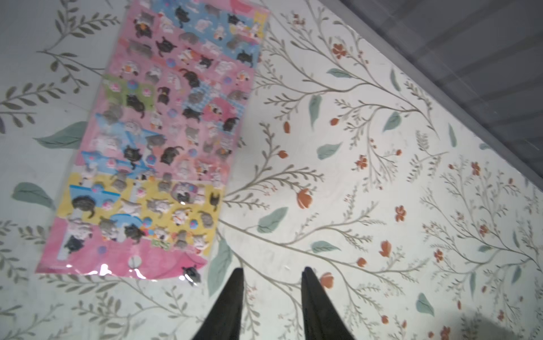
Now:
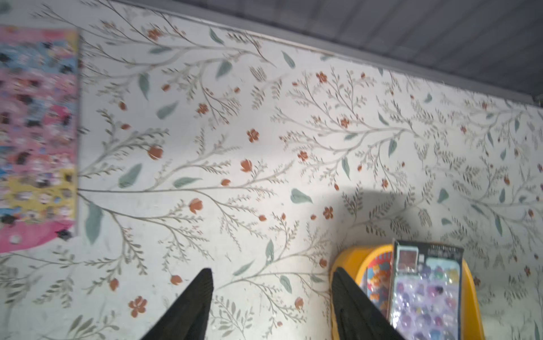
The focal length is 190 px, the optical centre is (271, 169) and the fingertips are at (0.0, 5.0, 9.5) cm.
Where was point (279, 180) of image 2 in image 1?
[411, 277]
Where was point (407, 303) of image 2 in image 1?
out of view
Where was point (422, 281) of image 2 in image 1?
out of view
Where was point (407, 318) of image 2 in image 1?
out of view
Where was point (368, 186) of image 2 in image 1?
[487, 313]
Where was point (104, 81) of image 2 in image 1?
[276, 89]
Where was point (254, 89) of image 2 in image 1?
[414, 158]
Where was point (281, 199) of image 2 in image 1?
[407, 301]
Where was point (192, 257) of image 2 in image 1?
out of view
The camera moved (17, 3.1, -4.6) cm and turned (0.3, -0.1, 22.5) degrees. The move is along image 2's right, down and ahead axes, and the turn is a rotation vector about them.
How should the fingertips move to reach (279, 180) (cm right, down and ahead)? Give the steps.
Match in image 1: (411, 277)
Lens distortion: small
With the camera's turn undone = (411, 277) rotated by (-0.3, 0.1, -22.5) degrees = (443, 216)
Parallax in x = 443 - 279 = 164 px
Pixels from centre = 443 - 271 = 172 px
Depth = (focal length * move right - pixels from centre * move ahead) / parallax = (190 * 17 - 172 * (-4.6)) / 164 = (3230 - (-791.2)) / 164 = 4021.2 / 164 = 24.5 cm
Right of the camera = (x - centre x) * depth / focal length = (279 - 271) * 24.5 / 190 = 1.0 cm
Down from the camera = (y - centre y) * depth / focal length = (180 - 169) * 24.5 / 190 = 1.4 cm
Offset = (right, down, depth) - fingertips = (1.0, 1.4, 24.5) - (0.0, 5.0, 9.5) = (1.0, -3.6, 15.0) cm
Between the fingers? no
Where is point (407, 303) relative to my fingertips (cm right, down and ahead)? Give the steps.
Match in image 1: out of view, so can't triangulate
Depth by eye: about 20.0 cm
Right of the camera: about 14.4 cm
Down from the camera: about 13.1 cm
Offset = (right, down, depth) - fingertips = (14.4, 13.1, 20.0) - (0.0, 5.0, 9.5) = (14.4, 8.1, 10.5) cm
Between the fingers? no
